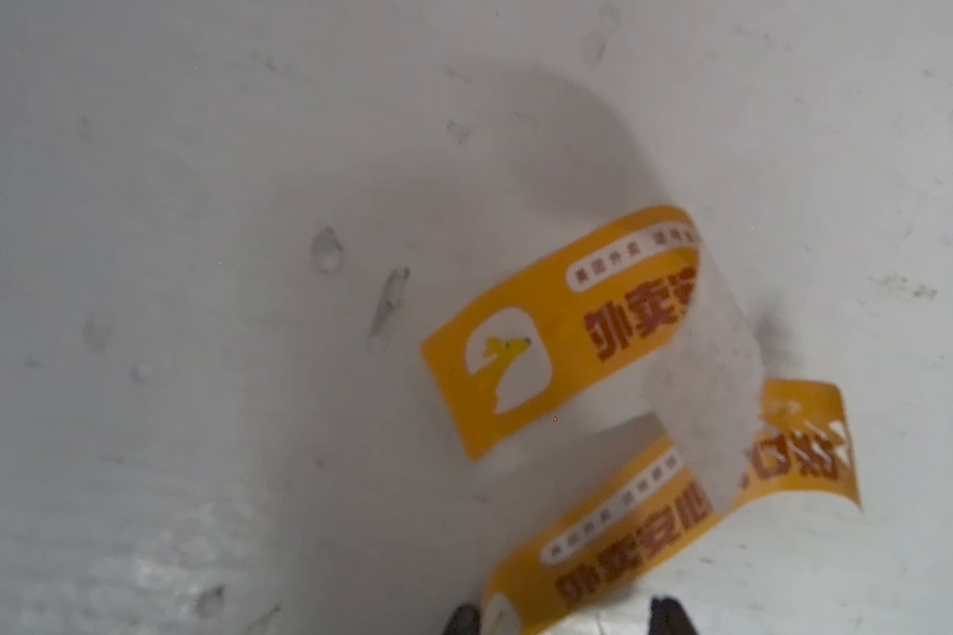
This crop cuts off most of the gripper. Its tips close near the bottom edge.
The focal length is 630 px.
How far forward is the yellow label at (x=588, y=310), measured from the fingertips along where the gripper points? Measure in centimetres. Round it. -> Something like 2 cm.
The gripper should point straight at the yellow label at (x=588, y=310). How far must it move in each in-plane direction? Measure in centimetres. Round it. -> It needs 0 cm to the right and 4 cm up.
